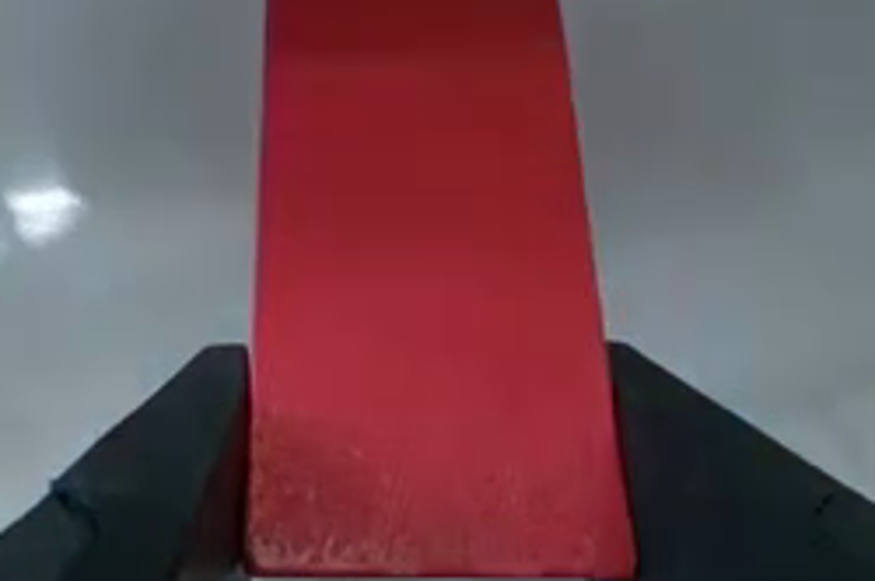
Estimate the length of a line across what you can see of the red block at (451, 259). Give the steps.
Real span ≈ 2.9 cm
Edges: (257, 259), (589, 259)
Span in pixels = 589 - 257 = 332 px
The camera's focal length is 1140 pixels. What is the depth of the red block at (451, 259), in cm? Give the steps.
Depth = focal length · real span / span in pixels = 1140 · 2.9 / 332 = 10.0 cm
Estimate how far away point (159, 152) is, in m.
0.152
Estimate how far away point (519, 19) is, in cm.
11.1
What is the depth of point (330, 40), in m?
0.110
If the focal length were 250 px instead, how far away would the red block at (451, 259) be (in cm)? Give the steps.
Depth = focal length · real span / span in pixels = 250 · 2.9 / 332 = 2.2 cm
